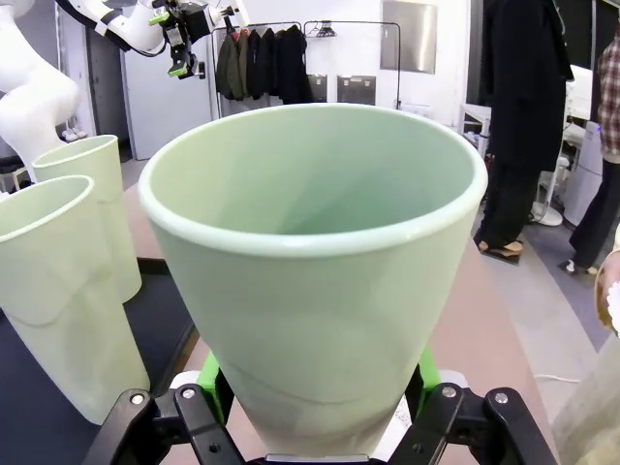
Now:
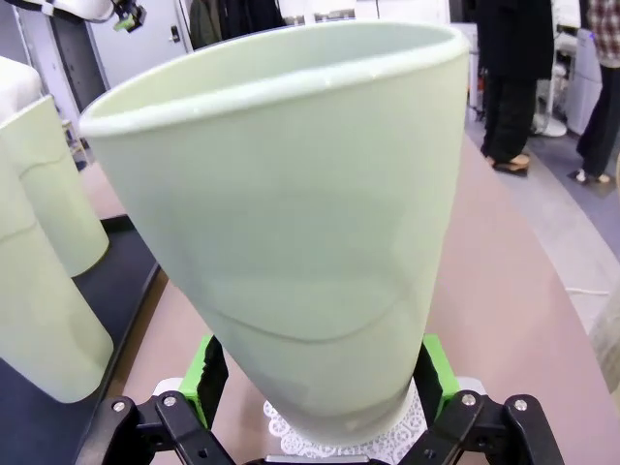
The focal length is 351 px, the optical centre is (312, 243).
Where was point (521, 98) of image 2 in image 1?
[522, 188]
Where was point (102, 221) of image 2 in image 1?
[138, 260]
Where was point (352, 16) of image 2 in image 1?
[373, 85]
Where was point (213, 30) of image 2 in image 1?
[239, 74]
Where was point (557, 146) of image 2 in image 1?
[551, 236]
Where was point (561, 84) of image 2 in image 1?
[563, 174]
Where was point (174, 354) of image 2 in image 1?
hidden
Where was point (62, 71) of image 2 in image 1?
[87, 81]
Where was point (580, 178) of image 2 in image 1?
[570, 269]
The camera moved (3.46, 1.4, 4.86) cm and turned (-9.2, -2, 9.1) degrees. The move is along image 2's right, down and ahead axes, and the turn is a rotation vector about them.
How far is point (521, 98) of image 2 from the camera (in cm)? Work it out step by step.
In image 1: (522, 188)
Lens distortion: too large to triangulate
Estimated depth ~ 153.4 cm
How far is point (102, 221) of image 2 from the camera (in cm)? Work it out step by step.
In image 1: (138, 260)
Lens distortion: too large to triangulate
Estimated depth ~ 33.0 cm
